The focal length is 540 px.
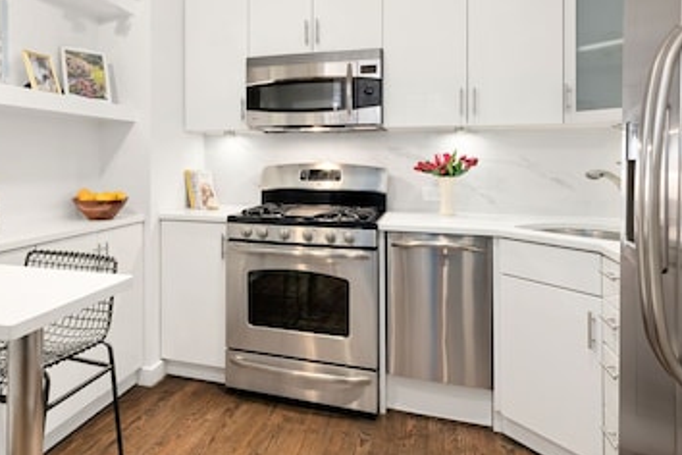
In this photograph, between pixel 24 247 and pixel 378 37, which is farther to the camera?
pixel 378 37

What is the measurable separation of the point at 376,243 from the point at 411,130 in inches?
32.5

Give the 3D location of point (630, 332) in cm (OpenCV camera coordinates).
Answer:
(77, 27, 170)

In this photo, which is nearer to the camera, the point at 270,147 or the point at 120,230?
the point at 120,230

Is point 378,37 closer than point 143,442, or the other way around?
point 143,442

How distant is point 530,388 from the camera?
2512mm

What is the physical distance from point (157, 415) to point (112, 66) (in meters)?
1.83

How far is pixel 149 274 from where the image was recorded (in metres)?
2.81

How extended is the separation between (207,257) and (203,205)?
16.0 inches

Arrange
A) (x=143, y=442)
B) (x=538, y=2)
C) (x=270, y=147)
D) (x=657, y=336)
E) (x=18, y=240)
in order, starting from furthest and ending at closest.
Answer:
(x=270, y=147) > (x=538, y=2) > (x=143, y=442) > (x=18, y=240) > (x=657, y=336)

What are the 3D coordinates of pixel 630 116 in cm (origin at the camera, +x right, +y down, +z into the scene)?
(77, -31, 162)

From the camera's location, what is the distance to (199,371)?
298 centimetres

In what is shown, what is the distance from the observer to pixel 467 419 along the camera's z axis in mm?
2769

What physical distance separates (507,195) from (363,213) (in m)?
0.82

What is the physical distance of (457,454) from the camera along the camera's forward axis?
2.50 meters

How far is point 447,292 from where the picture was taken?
2637 mm

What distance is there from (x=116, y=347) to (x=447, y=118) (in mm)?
2033

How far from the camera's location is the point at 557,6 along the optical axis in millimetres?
2729

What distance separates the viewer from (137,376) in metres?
2.85

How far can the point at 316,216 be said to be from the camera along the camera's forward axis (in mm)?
2771

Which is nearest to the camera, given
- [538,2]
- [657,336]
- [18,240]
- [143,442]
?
[657,336]

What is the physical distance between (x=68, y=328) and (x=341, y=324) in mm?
1329

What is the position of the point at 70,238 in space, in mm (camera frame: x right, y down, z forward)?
(-1147, 51, 2125)
